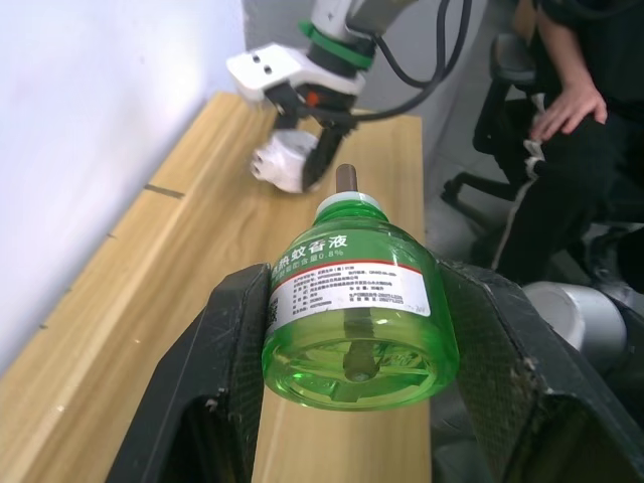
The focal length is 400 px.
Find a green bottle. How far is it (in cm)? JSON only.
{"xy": [360, 332], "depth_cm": 7.0}
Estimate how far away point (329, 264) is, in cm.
7.9
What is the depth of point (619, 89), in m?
0.877
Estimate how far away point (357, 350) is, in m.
0.074
